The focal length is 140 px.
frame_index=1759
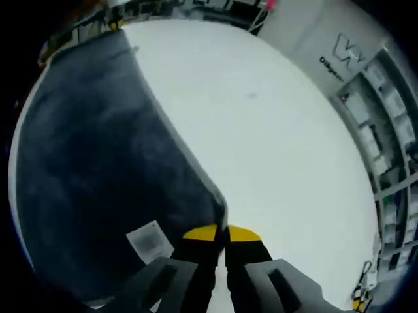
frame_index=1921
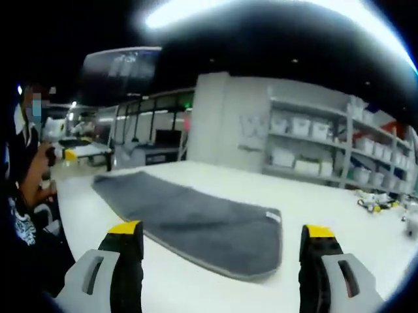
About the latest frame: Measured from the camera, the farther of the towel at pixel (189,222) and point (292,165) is point (292,165).
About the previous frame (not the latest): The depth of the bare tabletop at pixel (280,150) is 18.6 centimeters.
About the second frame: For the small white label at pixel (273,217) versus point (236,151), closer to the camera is the small white label at pixel (273,217).
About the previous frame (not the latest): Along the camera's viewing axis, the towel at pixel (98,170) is 9.7 centimeters out.
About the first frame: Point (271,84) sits 26.6 centimeters from the camera.
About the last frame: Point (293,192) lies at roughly 69.6 centimeters from the camera.
